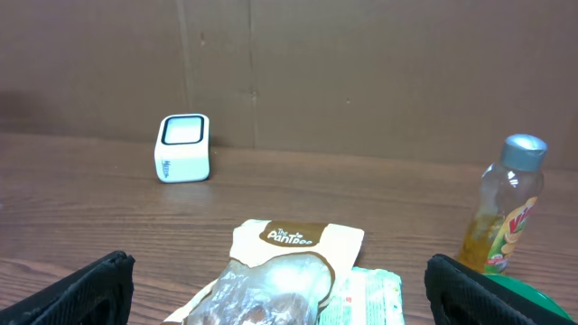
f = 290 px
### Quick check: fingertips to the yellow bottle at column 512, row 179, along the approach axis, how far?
16.3 cm

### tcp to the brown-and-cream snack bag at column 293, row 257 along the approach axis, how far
15.8 cm

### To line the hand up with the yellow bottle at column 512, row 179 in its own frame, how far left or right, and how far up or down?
right: 20.5 cm, then down: 5.3 cm

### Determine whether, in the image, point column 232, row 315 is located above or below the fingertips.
below

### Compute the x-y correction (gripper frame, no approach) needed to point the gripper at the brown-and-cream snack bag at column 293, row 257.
right: 0.7 cm, then down: 14.2 cm

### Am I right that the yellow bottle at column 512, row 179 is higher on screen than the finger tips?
yes

